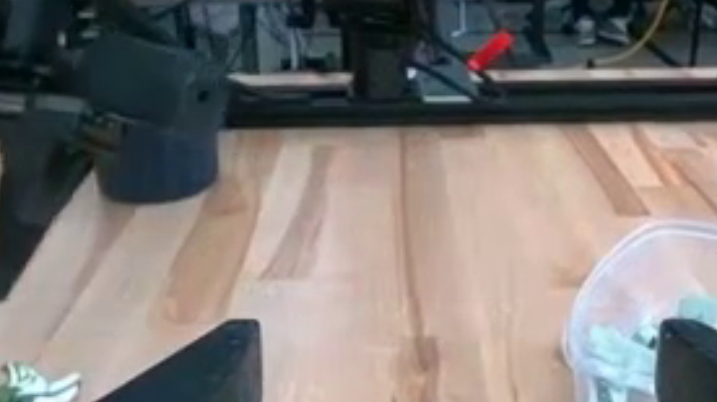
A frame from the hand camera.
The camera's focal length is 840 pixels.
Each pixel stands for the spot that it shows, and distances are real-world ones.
Q: Straight-line distance, the spot at column 619, row 203 to the spot at column 622, row 84?
A: 253 millimeters
Q: For this image, determine the depth of the spot at column 515, row 400.
A: 381 millimeters
Q: How far from the camera would you say the spot at column 383, row 392 is?
A: 390 millimeters
Q: Tell me how far into the scene the spot at column 619, row 203 sits, measured from the camera.
A: 580 millimeters
Q: Depth reading at the spot at column 146, row 258?
A: 528 millimeters
Q: dist the spot at column 383, row 392 to the spot at column 146, row 258?
A: 205 millimeters
